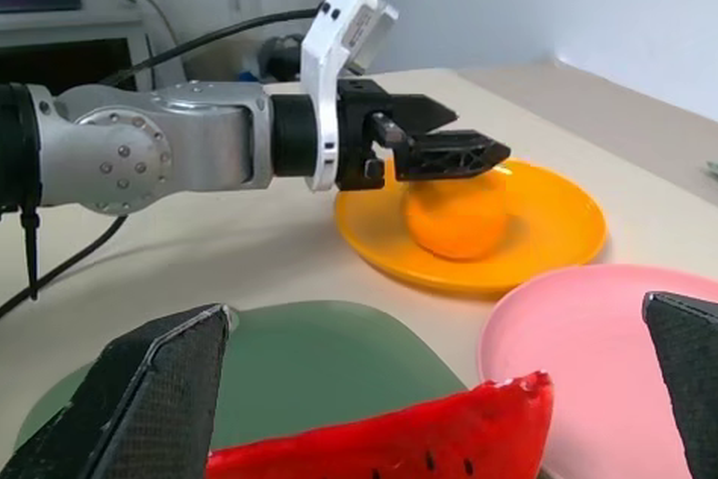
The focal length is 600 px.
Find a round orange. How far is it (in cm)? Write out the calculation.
Pixel: (458, 220)
Edges: (408, 229), (510, 210)
Apparent span = √((510 − 408)² + (229 − 210)²) = 104 px
Actual span ≈ 7.0 cm
Depth = focal length × actual span ÷ apparent span = 600 × 7.0 ÷ 104 = 40.4 cm
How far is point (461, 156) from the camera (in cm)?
36.4
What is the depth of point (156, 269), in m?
0.398
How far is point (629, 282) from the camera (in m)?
0.374
